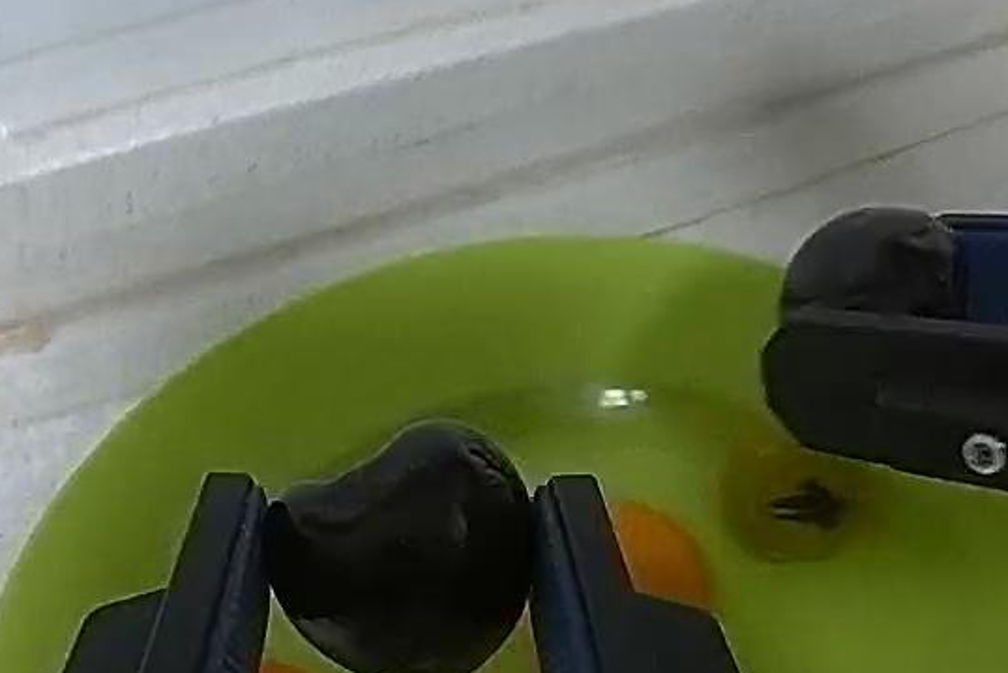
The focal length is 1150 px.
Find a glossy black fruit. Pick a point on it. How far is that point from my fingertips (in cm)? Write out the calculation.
Where the fingertips would meet: pixel (394, 514), depth ≈ 13.1 cm
Glossy black fruit: pixel (407, 580), depth ≈ 10.3 cm
Ahead = object depth - fingertip depth = 10.3 - 13.1 = -2.8 cm
Right of the fingertips ≈ 0.1 cm
Down from the fingertips ≈ -0.1 cm
Straight-line distance = √(ahead² + right² + down²) = √((-2.8)² + 0.1² + (-0.1)²) = 2.8 cm
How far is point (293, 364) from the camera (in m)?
0.225
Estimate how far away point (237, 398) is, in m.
0.219
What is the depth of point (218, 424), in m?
0.215
